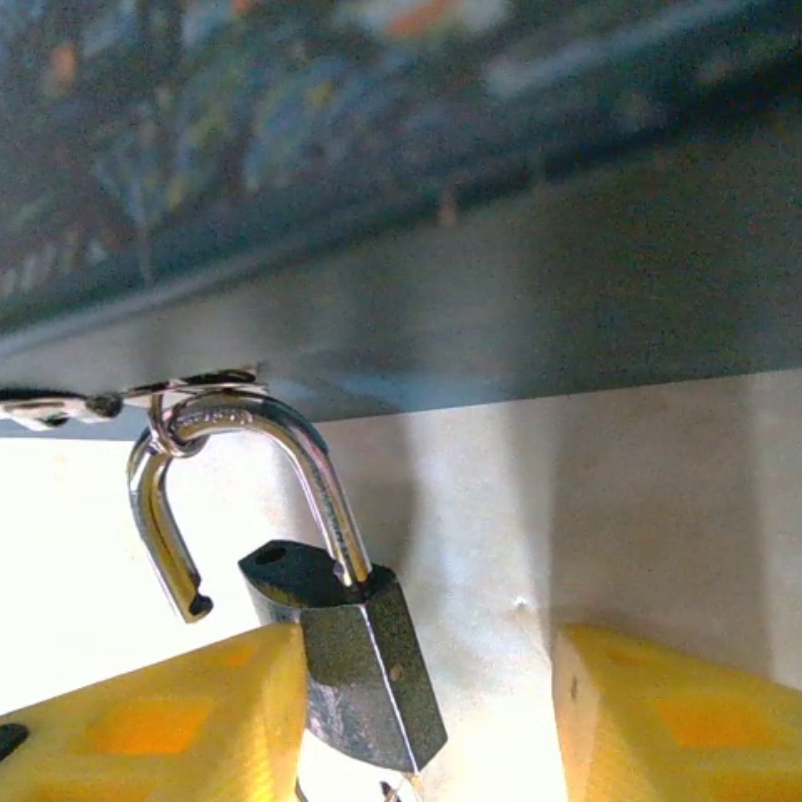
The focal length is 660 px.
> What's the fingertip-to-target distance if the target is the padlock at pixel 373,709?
~11 mm.
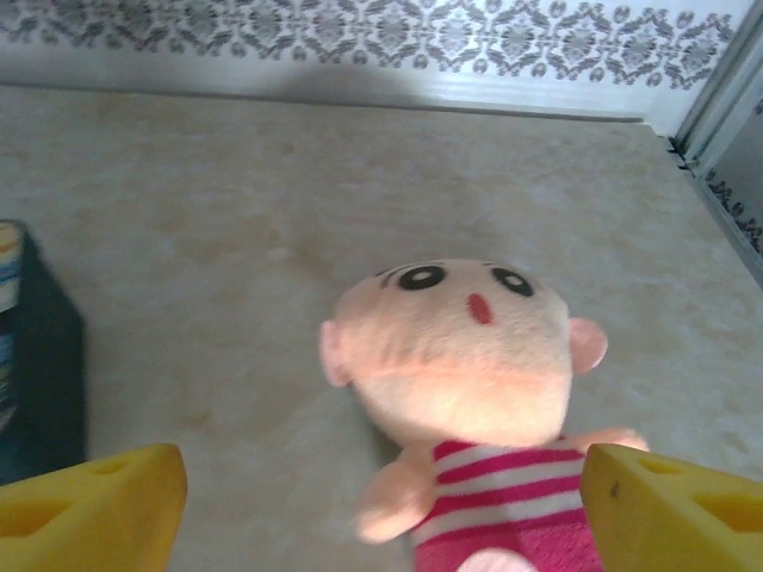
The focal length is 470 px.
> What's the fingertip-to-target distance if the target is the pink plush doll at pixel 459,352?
~100 mm.
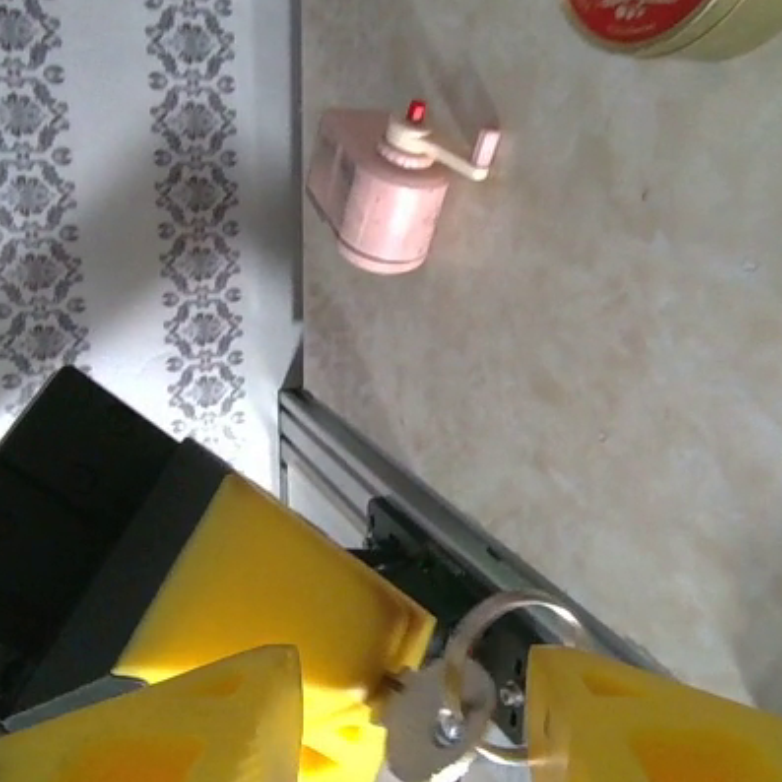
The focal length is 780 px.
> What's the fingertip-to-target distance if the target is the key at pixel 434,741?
~10 mm.
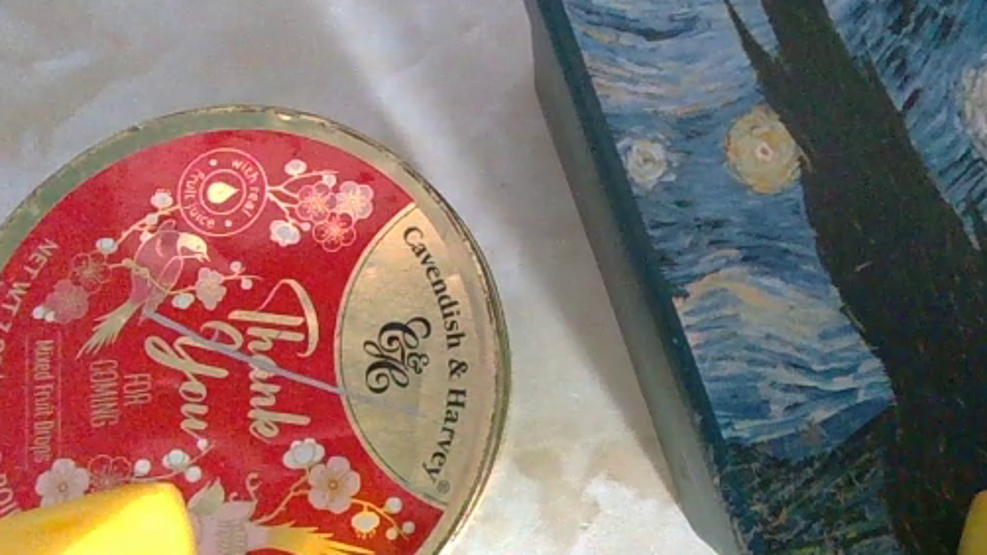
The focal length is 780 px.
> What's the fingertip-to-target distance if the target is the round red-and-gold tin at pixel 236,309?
~76 mm.
